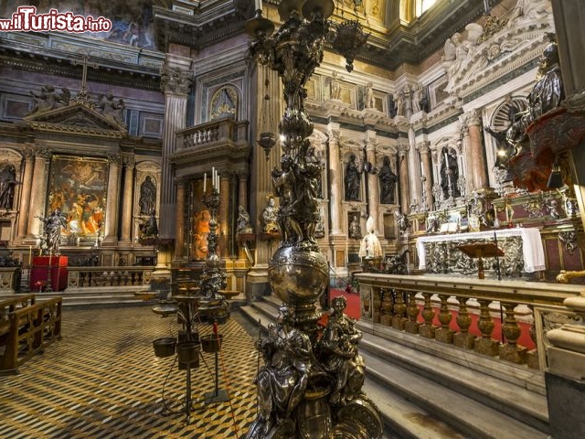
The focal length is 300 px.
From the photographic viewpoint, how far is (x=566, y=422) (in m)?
1.61

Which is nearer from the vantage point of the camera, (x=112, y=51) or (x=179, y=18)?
(x=179, y=18)

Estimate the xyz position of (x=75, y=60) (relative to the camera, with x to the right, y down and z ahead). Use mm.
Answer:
(-10379, -7600, 14759)

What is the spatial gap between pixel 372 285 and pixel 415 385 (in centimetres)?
160

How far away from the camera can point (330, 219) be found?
39.4ft

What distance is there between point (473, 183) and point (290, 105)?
10.8 metres

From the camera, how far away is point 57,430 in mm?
2558

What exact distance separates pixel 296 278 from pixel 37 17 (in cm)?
1985

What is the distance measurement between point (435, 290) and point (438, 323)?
1.53 meters

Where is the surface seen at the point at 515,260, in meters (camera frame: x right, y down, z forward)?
(5.56, 1.02, 7.27)

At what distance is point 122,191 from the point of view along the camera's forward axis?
1483 cm

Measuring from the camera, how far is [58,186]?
1376cm

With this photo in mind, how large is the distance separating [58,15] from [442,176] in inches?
775

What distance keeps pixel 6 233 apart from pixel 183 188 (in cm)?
915

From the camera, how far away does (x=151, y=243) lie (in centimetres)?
1043

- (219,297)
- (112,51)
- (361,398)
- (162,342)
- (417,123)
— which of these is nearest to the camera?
(361,398)

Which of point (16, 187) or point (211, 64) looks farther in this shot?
point (16, 187)

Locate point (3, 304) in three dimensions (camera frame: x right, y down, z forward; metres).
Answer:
(-4.38, 1.29, 4.72)

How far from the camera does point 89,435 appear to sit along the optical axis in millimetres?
2464

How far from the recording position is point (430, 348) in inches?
113

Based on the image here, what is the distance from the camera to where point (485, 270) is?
8251 millimetres

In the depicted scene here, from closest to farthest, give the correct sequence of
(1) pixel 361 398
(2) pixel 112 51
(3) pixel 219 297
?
1. (1) pixel 361 398
2. (3) pixel 219 297
3. (2) pixel 112 51

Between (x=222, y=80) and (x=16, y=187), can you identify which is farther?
(x=16, y=187)
